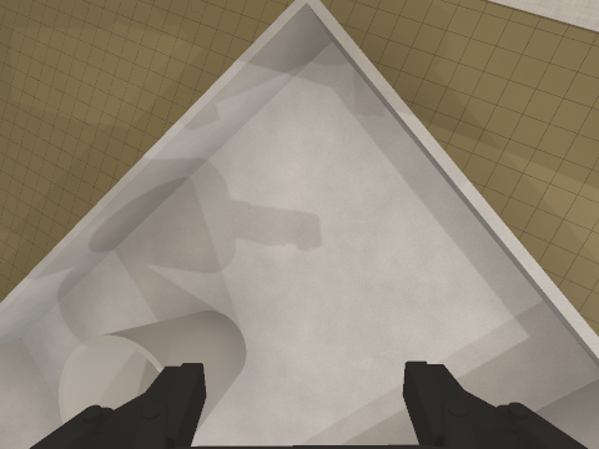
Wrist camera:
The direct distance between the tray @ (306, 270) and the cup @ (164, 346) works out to 8.5 cm.
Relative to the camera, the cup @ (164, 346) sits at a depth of 17.8 cm.
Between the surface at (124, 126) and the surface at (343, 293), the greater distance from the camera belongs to the surface at (124, 126).
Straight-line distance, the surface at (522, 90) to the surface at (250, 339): 19.7 cm.
